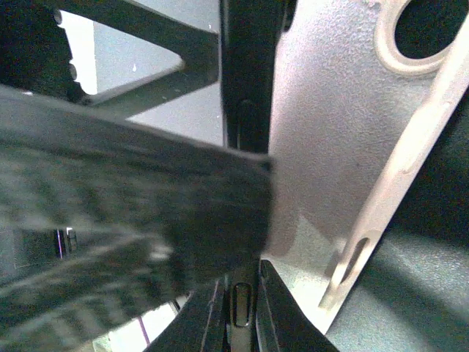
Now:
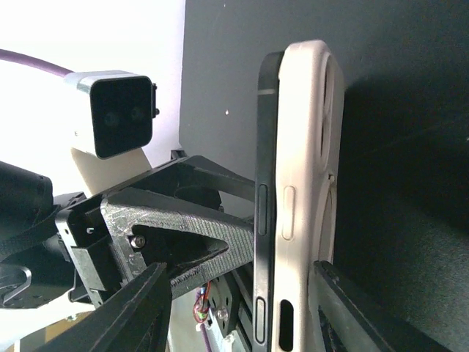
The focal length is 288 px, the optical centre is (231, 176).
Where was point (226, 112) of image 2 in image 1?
[134, 69]
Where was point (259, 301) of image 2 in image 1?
moved
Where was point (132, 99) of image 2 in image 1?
out of view
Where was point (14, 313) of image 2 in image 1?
out of view
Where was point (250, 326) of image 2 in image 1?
hidden
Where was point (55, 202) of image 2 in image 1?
out of view
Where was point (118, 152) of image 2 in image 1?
out of view
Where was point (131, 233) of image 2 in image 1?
out of view
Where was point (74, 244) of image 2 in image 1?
out of view
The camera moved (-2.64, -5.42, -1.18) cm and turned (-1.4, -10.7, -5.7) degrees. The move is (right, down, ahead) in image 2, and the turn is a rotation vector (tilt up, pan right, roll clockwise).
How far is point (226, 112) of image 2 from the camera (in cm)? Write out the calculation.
Match in image 1: (134, 69)
Lens distortion: small
Corrected for the turn = (134, 69) rotated by (1.4, 10.7, 5.7) degrees = (201, 59)
Parallax in y = 59 - 112 = -53 px
Pixels from centre = 59 - 176 = -117 px
Depth = (focal length * move down - pixels from centre * move ahead) / parallax = (288 * (-5.42) - (-117) * (-1.18)) / (-53) = (-1560.96 - 138.06) / (-53) = -1699.02 / (-53) = 32.1 cm
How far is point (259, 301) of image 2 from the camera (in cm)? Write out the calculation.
Match in image 1: it moved, so can't triangulate
Depth by eye ≈ 10.6 cm
